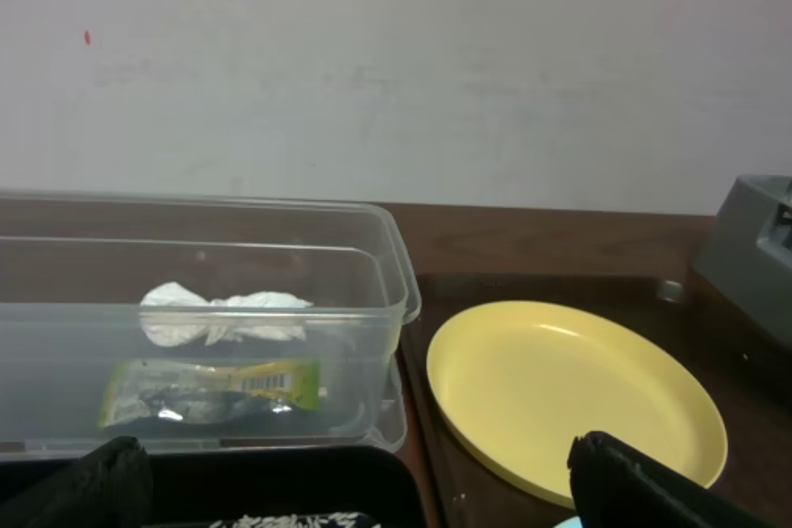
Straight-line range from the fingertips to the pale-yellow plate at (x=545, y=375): 30.0cm.
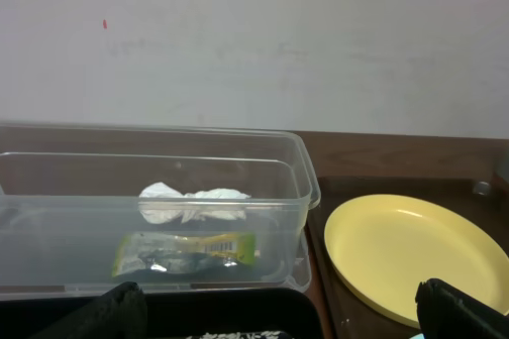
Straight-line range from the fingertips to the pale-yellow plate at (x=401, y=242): 30.0cm.
